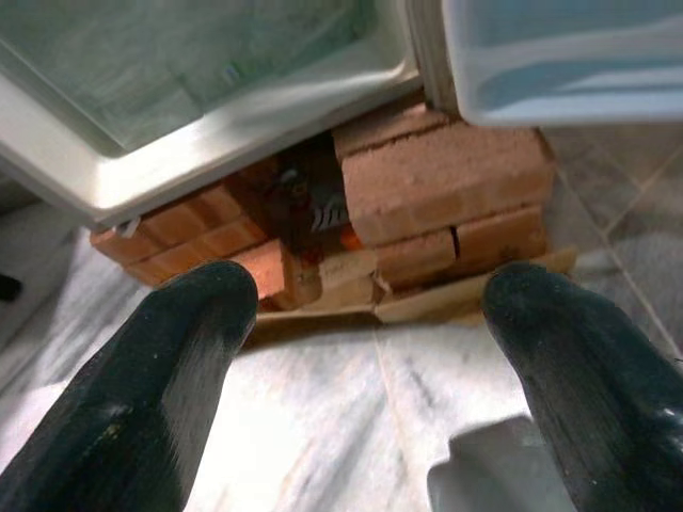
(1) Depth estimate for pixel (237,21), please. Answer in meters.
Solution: 0.456 meters
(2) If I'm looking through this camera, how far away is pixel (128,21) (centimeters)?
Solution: 43.3 centimeters
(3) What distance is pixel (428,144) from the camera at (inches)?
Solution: 18.1 inches
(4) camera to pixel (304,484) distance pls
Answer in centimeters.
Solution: 51.6 centimeters
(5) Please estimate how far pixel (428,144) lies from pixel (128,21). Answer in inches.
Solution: 12.9 inches
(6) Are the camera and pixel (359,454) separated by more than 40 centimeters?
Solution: yep
